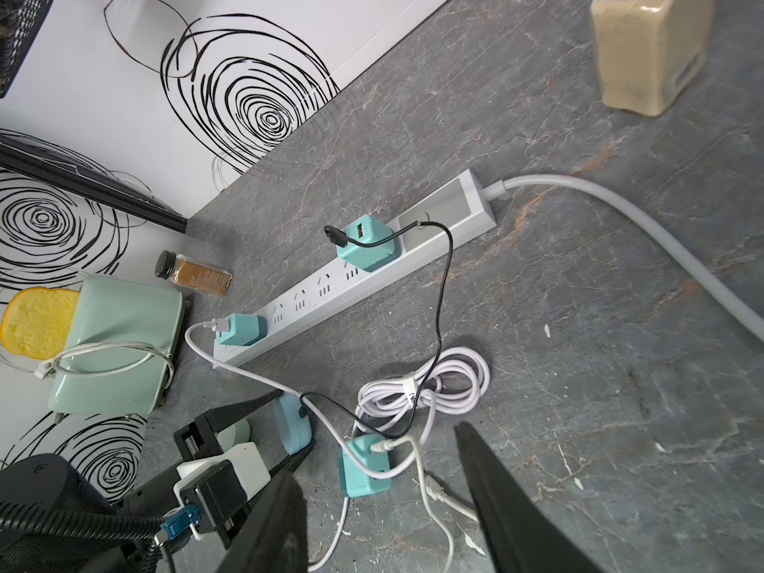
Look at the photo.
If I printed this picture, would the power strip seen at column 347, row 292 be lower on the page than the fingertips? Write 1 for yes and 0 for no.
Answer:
0
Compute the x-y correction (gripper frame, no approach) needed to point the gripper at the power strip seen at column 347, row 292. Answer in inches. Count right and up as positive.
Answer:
(-1.5, -3.0)
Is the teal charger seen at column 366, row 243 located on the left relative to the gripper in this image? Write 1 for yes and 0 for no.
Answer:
1
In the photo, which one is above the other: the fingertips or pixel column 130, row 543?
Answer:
the fingertips
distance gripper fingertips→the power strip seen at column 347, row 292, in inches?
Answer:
10.4
